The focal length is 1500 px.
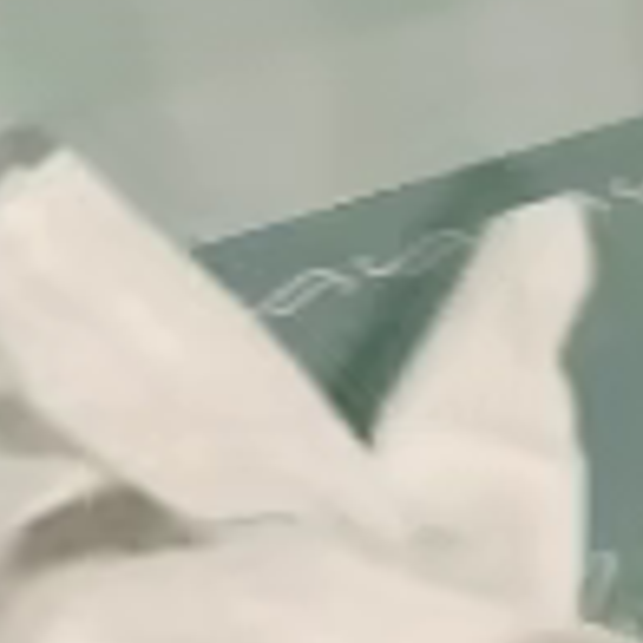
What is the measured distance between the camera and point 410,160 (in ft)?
1.359

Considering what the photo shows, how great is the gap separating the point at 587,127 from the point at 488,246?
4.6cm

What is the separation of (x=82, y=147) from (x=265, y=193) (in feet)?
0.163

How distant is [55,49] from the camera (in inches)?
15.57

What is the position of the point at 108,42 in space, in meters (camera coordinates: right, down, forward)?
(-0.056, -0.072, 0.398)

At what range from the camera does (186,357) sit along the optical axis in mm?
387

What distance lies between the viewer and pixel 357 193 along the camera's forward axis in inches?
16.19

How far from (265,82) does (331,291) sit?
0.058 m

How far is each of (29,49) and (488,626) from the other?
191 mm

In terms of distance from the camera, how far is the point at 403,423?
404 millimetres

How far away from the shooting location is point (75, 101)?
397 millimetres

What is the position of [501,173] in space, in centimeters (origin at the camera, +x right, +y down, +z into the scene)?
(4.9, -3.9, 42.2)

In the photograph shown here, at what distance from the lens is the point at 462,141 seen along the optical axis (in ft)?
1.371

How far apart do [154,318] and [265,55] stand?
7.7 cm

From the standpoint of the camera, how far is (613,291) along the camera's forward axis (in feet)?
1.407

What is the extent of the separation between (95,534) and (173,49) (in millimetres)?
128

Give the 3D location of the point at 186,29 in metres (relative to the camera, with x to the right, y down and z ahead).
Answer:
(-0.035, -0.076, 0.402)

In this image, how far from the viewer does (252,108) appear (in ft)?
1.336
